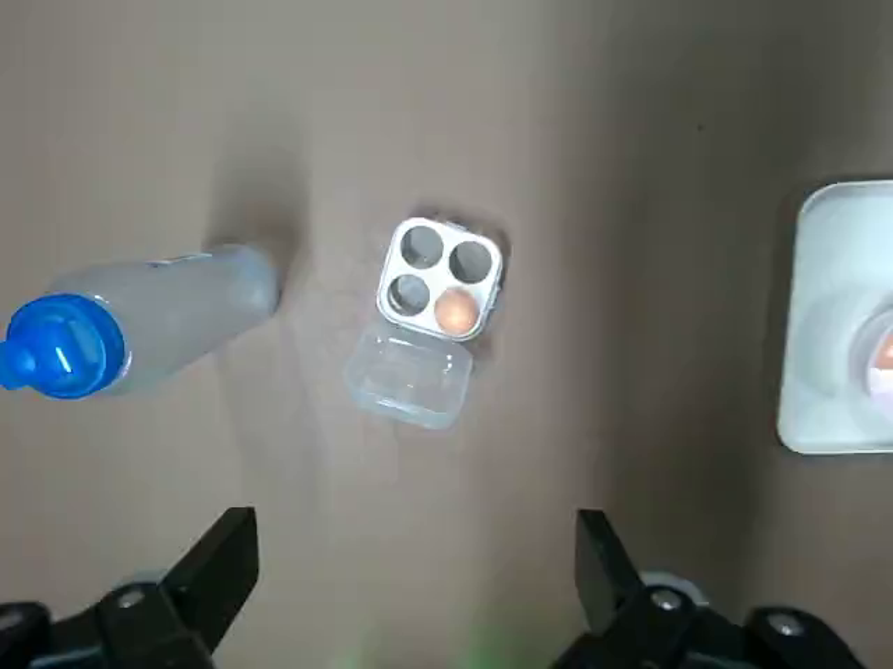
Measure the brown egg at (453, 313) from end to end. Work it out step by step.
Physical size ≈ 4.1 cm
Edges: (440, 327), (472, 295)
Apparent size = √((472 − 440)² + (327 − 295)²) = 45 px
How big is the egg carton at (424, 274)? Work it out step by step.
Physical size ≈ 10.9 cm
Edges: (384, 263), (495, 294)
Apparent size = √((495 − 384)² + (294 − 263)²) = 115 px
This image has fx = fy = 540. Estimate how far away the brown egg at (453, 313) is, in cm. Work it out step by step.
Distance from the camera = focal length × physical size / apparent size = 540 × 4.1 / 45 = 49.2 cm
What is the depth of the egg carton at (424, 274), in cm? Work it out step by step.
Distance from the camera = focal length × physical size / apparent size = 540 × 10.9 / 115 = 51.2 cm
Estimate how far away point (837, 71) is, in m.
0.473
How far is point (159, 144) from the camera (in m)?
0.521
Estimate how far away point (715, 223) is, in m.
0.509
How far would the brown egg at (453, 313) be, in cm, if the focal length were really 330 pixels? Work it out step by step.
Distance from the camera = focal length × physical size / apparent size = 330 × 4.1 / 45 = 30.1 cm
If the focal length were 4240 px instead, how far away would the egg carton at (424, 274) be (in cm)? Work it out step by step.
Distance from the camera = focal length × physical size / apparent size = 4240 × 10.9 / 115 = 401.9 cm
